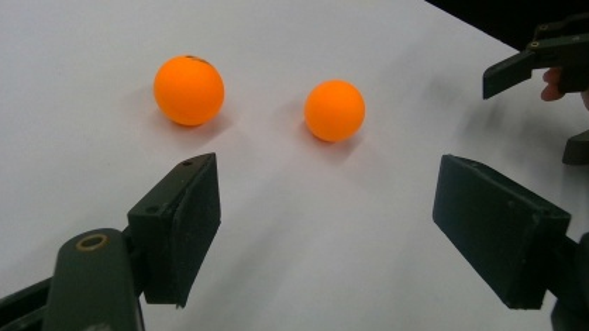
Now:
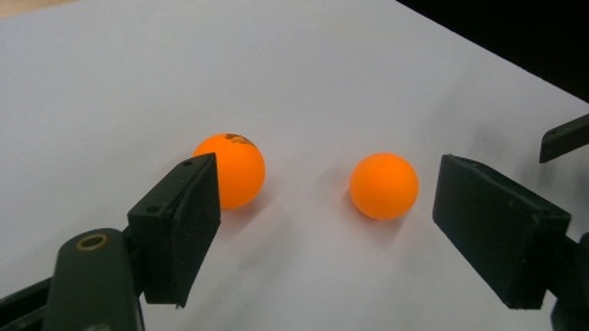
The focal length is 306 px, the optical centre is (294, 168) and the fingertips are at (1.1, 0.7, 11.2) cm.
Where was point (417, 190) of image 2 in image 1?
[364, 113]
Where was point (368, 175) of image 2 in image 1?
[321, 101]
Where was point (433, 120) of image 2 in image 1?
[392, 68]
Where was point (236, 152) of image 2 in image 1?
[194, 72]
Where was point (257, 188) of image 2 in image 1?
[216, 107]
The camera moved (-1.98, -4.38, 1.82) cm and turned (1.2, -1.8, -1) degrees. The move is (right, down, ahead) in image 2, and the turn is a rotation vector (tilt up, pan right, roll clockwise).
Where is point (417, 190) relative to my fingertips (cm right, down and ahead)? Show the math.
Match in image 1: (364, 113)
Lens distortion: small
Without the rotation = (364, 113) rotated by (-1.2, 1.8, 1) degrees = (375, 121)
Shift in y = 121 − 190 = -69 px
Pixels from centre = 121 − 168 = -47 px
Depth = (focal length × move down − pixels from centre × move ahead) ÷ shift = (306 × (-4.38) − (-47) × 1.82) ÷ (-69) = (-1340.28 − (-85.54)) ÷ (-69) = -1254.74 ÷ (-69) = 18.2 cm
Right of the camera = (x − centre x) × depth ÷ focal length = (417 − 294) × 18.2 ÷ 306 = 7.3 cm
Down from the camera = (y − centre y) × depth ÷ focal length = (190 − 168) × 18.2 ÷ 306 = 1.3 cm
From the fingertips = (right, down, depth) − fingertips = (7.3, 1.3, 18.2) − (1.1, 0.7, 11.2) = (6.2, 0.6, 7.0) cm
Is that point where the fingertips would close? no
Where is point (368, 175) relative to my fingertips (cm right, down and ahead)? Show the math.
Match in image 1: (321, 101)
Lens distortion: small
Without the rotation = (321, 101) rotated by (-1.2, 1.8, 1) degrees = (332, 108)
Shift in y = 108 − 175 = -67 px
Pixels from centre = 108 − 168 = -60 px
Depth = (focal length × move down − pixels from centre × move ahead) ÷ shift = (306 × (-4.38) − (-60) × 1.82) ÷ (-67) = (-1340.28 − (-109.2)) ÷ (-67) = -1231.08 ÷ (-67) = 18.4 cm
Right of the camera = (x − centre x) × depth ÷ focal length = (368 − 294) × 18.4 ÷ 306 = 4.4 cm
Down from the camera = (y − centre y) × depth ÷ focal length = (175 − 168) × 18.4 ÷ 306 = 0.4 cm
From the fingertips = (right, down, depth) − fingertips = (4.4, 0.4, 18.4) − (1.1, 0.7, 11.2) = (3.3, -0.3, 7.2) cm
Is that point where the fingertips would close? no
